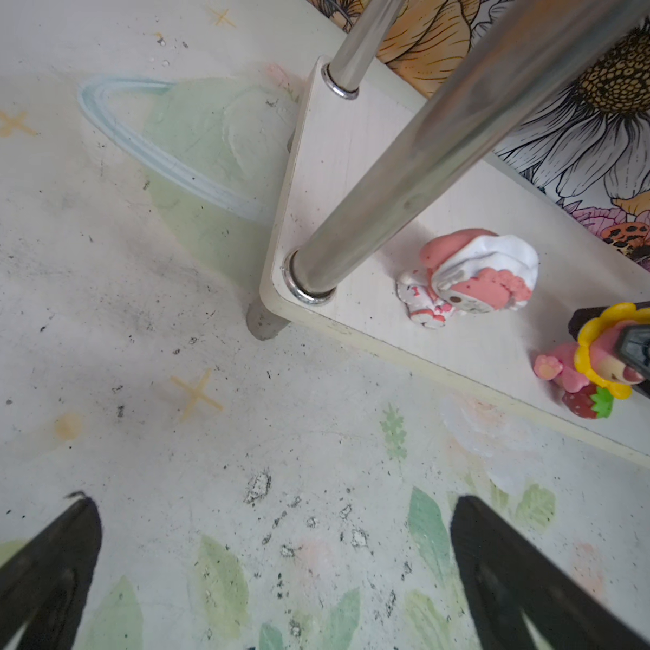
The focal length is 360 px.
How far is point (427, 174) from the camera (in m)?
0.110
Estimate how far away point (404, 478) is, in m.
0.245
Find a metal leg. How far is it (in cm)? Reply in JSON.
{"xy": [550, 37], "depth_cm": 7.9}
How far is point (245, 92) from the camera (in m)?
0.314
